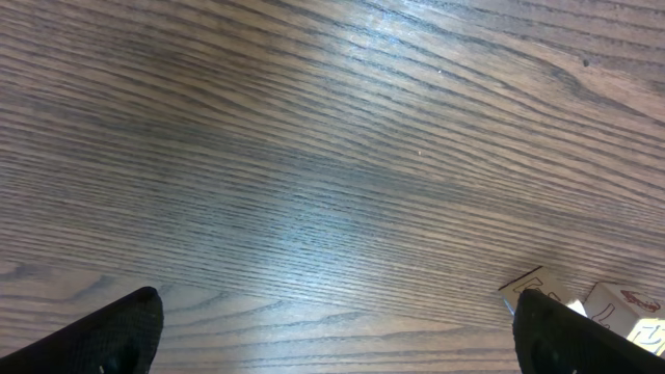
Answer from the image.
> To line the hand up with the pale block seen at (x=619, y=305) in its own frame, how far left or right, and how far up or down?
Right: 16.9 centimetres, down: 7.6 centimetres.
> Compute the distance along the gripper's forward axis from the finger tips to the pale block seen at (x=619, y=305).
About 7.6 centimetres.
